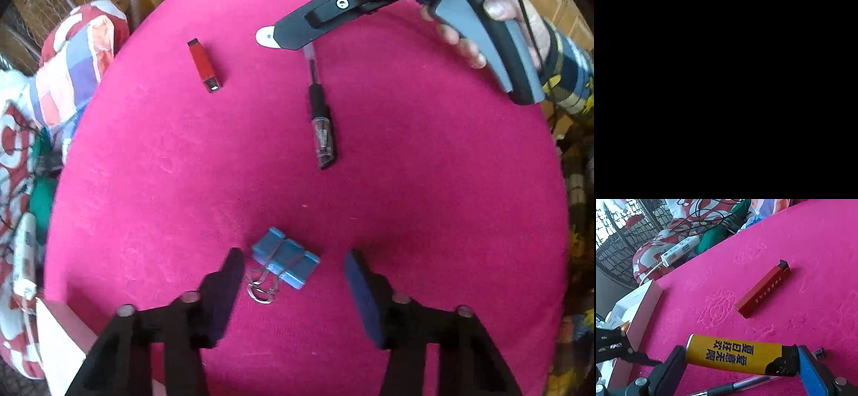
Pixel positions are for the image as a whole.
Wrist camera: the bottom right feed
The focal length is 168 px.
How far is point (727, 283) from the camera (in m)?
0.25
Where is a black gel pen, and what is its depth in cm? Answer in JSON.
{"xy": [731, 390], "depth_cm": 13.4}
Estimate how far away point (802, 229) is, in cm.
23.7
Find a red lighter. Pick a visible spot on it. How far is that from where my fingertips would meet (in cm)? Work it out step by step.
Where the fingertips would meet: pixel (741, 347), depth ≈ 12.9 cm
Red lighter: pixel (764, 289), depth ≈ 18.5 cm
Ahead = object depth - fingertip depth = 18.5 - 12.9 = 5.6 cm
Right of the fingertips ≈ 2.6 cm
Down from the fingertips ≈ -5.0 cm
Straight-line distance = √(ahead² + right² + down²) = √(5.6² + 2.6² + (-5.0)²) = 7.9 cm
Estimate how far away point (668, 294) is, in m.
0.35
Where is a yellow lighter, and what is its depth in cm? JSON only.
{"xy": [737, 356], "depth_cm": 10.6}
